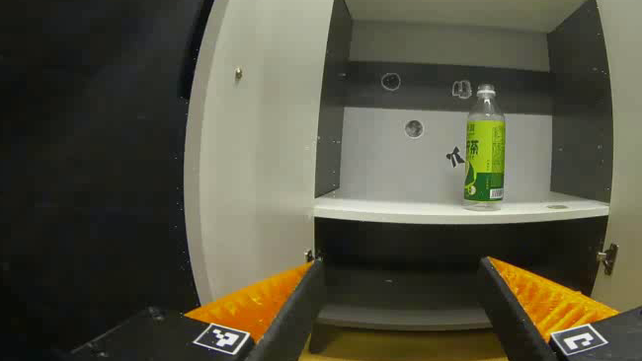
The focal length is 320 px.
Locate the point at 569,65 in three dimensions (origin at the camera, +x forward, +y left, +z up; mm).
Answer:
(471, -504, 259)

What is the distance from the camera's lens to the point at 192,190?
18.4cm

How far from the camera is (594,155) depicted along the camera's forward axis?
0.411 m

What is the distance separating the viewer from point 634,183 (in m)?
0.288

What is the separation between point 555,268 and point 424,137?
0.457 metres

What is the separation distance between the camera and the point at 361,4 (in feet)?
1.893

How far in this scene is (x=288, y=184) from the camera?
0.340 meters

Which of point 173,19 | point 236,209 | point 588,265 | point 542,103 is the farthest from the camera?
point 173,19

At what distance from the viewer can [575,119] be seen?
0.473 meters

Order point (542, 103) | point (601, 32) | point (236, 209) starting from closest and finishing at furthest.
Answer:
point (236, 209)
point (601, 32)
point (542, 103)

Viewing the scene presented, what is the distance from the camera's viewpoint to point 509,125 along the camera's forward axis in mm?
614

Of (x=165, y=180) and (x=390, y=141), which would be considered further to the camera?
(x=165, y=180)

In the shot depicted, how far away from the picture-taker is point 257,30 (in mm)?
223

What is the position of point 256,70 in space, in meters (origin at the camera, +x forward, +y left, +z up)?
(0.236, 0.055, 0.094)

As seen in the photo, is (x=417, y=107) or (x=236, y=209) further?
(x=417, y=107)

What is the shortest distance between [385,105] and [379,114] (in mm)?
28

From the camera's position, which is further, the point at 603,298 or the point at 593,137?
the point at 593,137

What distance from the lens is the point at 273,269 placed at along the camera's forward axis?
11.69 inches

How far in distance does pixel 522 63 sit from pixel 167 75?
1.047m

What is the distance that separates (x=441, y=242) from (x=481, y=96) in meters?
0.398

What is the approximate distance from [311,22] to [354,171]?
0.429 m

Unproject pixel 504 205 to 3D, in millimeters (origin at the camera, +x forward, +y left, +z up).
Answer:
(477, -302, -59)

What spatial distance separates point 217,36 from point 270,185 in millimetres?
157
